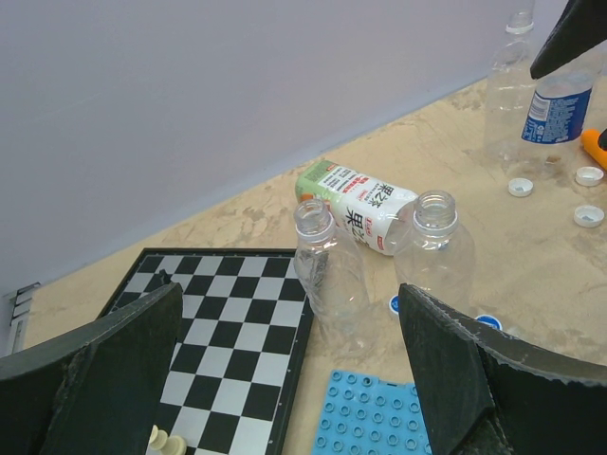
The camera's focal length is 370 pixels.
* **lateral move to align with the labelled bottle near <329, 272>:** 2.5 centimetres to the right
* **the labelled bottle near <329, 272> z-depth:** 30.2 centimetres
